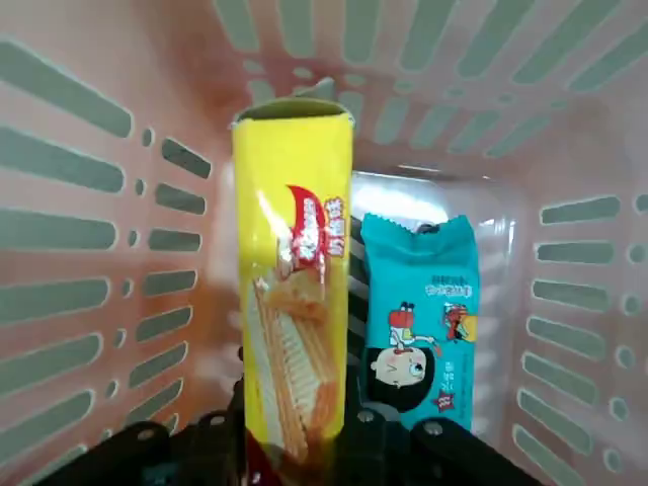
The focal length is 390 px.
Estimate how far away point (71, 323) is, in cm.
10.4
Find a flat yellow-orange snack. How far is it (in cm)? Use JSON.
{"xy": [296, 285], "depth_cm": 9.3}
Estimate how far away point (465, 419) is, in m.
0.16
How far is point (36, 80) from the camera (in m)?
0.08
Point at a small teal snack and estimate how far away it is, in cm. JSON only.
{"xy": [420, 323], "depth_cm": 16.2}
